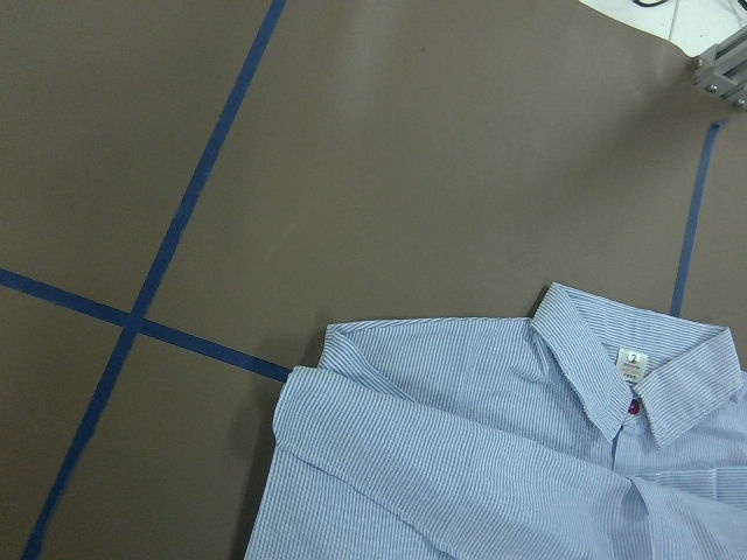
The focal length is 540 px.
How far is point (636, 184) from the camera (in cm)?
47.0
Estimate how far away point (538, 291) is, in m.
0.432
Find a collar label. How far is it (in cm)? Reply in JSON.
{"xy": [632, 361], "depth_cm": 43.7}
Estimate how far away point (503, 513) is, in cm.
38.9
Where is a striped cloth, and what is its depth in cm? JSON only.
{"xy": [437, 438], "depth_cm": 38.0}
